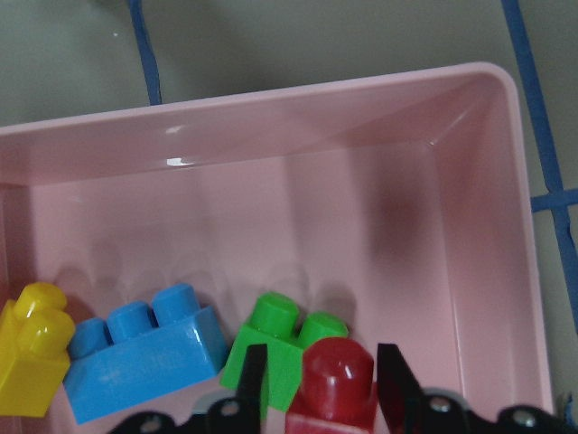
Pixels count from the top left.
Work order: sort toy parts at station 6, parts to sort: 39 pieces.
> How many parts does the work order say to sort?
39 pieces
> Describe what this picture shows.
A gripper is at a red toy block in a pink bin that also holds yellow, blue and green blocks, on a grey surface marked with blue lines.
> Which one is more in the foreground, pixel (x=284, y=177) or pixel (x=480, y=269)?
pixel (x=480, y=269)
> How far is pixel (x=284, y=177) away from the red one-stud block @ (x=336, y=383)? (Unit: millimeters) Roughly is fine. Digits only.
160
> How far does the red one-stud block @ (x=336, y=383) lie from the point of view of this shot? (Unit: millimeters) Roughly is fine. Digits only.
146
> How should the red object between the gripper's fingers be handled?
Grip its sides firmly, lift straight up
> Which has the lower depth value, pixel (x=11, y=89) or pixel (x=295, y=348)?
pixel (x=295, y=348)
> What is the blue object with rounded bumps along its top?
It is a plastic toy building block.
